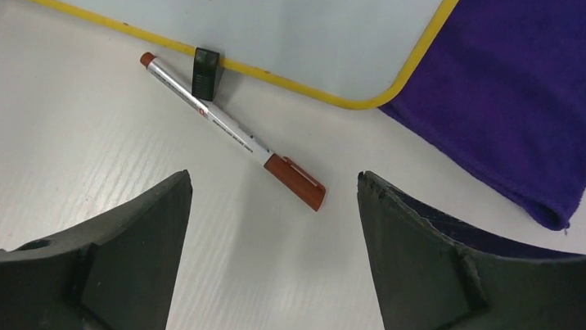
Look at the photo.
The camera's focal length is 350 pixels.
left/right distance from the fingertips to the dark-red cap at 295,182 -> Looks like 1.2 cm to the right.
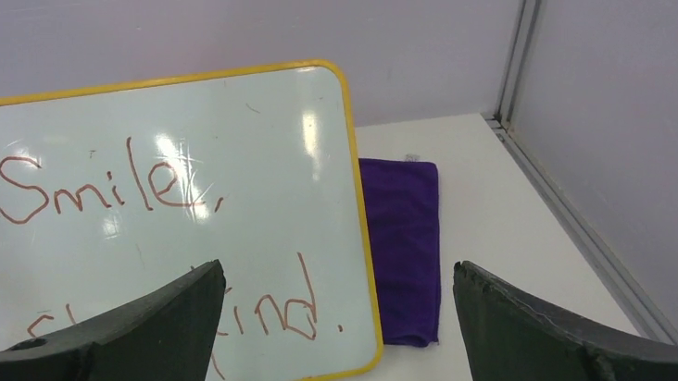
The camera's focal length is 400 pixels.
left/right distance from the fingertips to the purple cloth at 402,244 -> Looks like 7.5 cm to the right.
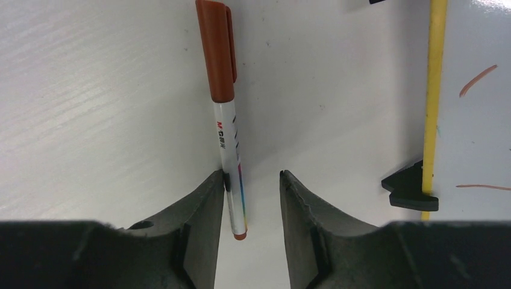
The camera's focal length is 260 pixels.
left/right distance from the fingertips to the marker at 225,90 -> Looks like 1.2 cm to the left.
